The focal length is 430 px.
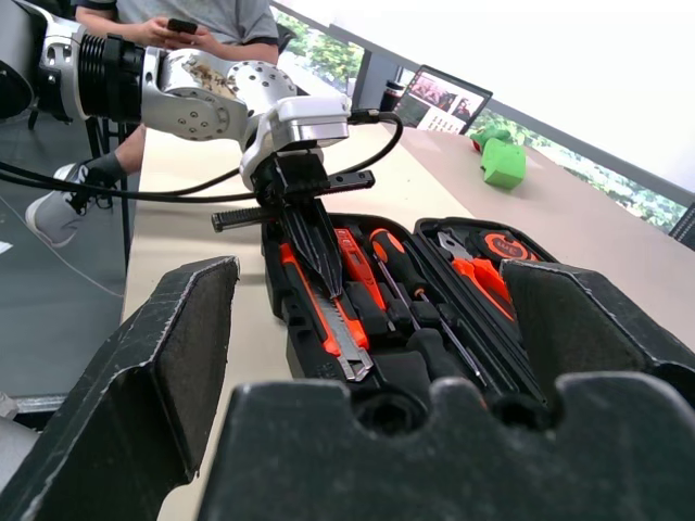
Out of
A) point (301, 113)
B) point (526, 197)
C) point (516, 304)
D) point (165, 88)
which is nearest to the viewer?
point (516, 304)

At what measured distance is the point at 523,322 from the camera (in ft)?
0.310

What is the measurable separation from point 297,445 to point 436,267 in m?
0.327

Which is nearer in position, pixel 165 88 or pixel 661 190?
pixel 165 88

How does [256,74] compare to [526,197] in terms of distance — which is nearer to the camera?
[256,74]

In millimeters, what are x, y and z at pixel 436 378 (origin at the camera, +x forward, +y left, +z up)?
(266, -57, -75)

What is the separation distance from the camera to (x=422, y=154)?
2.303 feet

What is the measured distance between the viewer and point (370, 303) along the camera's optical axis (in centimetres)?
30.7

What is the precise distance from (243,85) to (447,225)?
24.1 cm

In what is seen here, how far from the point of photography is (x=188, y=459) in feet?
0.225

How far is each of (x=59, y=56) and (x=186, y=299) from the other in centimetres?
30.5

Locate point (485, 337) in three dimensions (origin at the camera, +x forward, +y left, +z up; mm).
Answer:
(301, -99, -56)

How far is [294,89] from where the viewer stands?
13.34 inches

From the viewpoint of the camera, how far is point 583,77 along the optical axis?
37.23 inches

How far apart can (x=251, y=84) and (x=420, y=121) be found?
90.6 cm

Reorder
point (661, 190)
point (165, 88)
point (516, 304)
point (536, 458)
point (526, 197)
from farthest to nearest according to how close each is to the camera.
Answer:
1. point (661, 190)
2. point (526, 197)
3. point (165, 88)
4. point (516, 304)
5. point (536, 458)

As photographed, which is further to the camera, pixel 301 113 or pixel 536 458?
pixel 301 113

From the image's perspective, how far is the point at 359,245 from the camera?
0.385 metres

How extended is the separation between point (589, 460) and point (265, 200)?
0.978 feet

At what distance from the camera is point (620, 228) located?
2.109 ft

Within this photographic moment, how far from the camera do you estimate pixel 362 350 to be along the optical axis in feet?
0.893

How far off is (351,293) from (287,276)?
0.048 m

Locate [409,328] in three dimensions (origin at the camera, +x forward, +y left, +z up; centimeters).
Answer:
(30.2, -4.6, -5.0)
